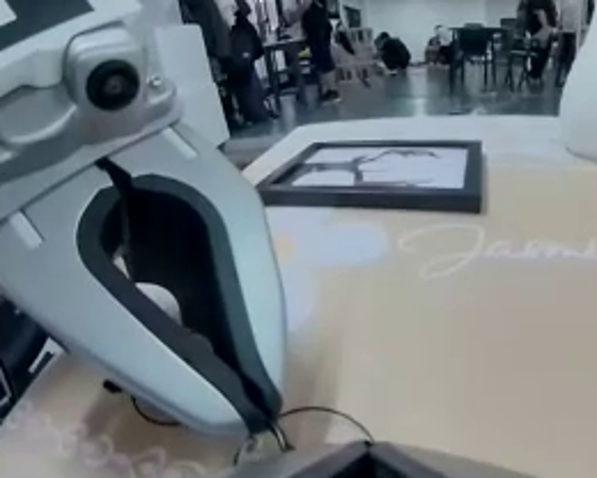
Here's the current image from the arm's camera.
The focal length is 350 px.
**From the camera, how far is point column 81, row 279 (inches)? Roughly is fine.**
~4in.

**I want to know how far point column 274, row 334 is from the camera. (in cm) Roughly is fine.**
~12cm.

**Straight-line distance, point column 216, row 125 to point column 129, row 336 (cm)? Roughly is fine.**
~295cm.

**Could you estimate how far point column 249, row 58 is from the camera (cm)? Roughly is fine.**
~302cm.

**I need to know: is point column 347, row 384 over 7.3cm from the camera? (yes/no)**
Yes.

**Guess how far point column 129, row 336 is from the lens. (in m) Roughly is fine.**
~0.10m.

